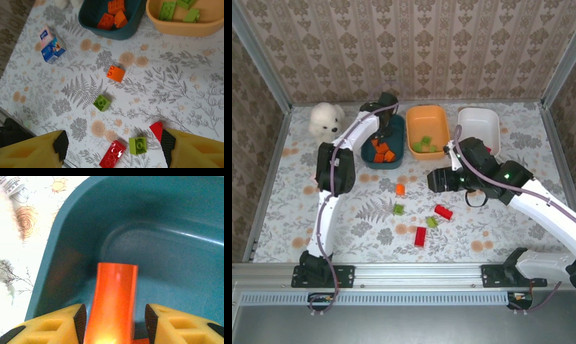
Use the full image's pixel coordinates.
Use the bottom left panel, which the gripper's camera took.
[request] left shift needed to align gripper with the dark teal plastic tub at x=70, y=228?
a: No b: Yes
[reply] b
[request] how far in front of the tool tip is the orange studded plastic brick at x=113, y=295, along the approach
[reply] 1.5 cm.
[request] Quick one: in the hand's frame, is the dark teal plastic tub at x=70, y=228 up or down from the tool line, and how far?
a: 5.5 cm down b: 5.5 cm up
[reply] b
[request] How far does the TCP still need to travel forward to reach the level of the dark teal plastic tub at x=70, y=228?
[reply] 0.5 cm.
